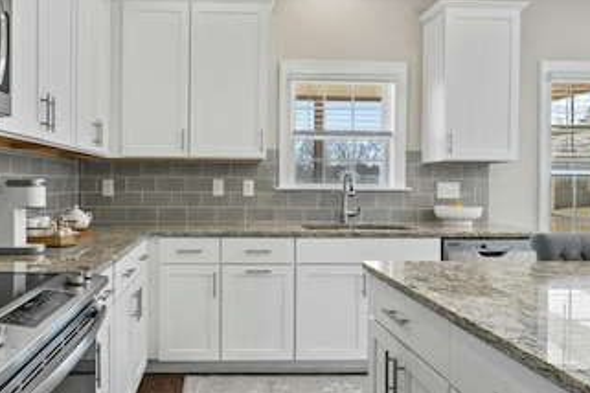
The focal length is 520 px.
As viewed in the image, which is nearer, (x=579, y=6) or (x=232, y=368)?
(x=232, y=368)

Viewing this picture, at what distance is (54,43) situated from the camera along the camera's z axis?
6.71ft

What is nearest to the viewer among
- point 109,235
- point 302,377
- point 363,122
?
point 109,235

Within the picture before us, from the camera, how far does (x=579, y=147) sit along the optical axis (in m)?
4.17

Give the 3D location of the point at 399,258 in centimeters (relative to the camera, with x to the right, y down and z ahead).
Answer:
(60, 36, 319)

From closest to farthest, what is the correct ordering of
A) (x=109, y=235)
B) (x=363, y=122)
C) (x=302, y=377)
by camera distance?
1. (x=109, y=235)
2. (x=302, y=377)
3. (x=363, y=122)

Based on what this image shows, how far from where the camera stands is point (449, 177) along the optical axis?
3.96 metres

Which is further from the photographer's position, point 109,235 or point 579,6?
point 579,6

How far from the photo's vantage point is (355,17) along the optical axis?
3829mm

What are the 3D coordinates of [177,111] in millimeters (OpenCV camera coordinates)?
(-770, -555, 3276)

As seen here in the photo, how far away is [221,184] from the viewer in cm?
366

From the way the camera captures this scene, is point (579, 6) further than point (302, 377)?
Yes

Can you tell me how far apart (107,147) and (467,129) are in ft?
7.72

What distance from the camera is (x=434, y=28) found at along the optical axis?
3.70 metres

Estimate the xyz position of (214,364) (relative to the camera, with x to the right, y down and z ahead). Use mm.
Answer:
(-503, 1013, 3134)

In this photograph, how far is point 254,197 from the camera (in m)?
3.72

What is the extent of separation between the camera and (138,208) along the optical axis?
3559 millimetres

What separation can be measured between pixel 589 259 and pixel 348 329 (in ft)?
4.44

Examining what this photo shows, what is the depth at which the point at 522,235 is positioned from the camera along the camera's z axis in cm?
328

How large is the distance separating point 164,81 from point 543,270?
2382 millimetres

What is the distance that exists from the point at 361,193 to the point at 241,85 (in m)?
1.19

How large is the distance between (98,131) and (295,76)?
1526 mm

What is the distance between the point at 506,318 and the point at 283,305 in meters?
2.05
